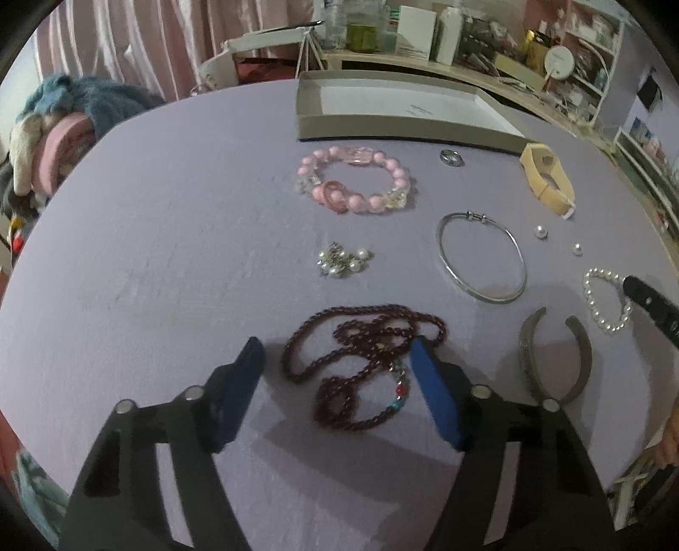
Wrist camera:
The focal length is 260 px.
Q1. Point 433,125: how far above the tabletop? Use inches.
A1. 0.8 in

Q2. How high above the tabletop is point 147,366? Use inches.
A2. 0.0 in

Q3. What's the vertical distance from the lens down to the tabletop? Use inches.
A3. 4.9 in

